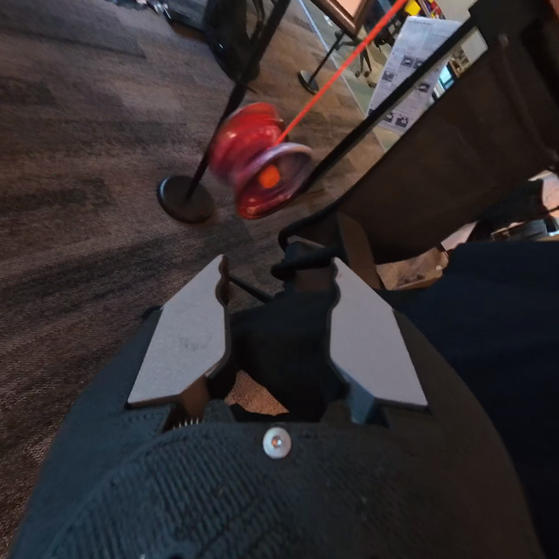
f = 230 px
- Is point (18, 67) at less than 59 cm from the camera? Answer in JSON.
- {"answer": false}
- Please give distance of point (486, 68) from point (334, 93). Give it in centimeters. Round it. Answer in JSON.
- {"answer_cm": 271}
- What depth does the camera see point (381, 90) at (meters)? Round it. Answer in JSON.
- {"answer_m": 1.28}
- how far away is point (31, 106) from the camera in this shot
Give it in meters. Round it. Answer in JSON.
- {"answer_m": 0.85}
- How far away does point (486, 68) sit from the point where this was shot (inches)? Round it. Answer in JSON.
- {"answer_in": 15}
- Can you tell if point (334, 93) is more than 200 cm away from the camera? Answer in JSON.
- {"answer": true}
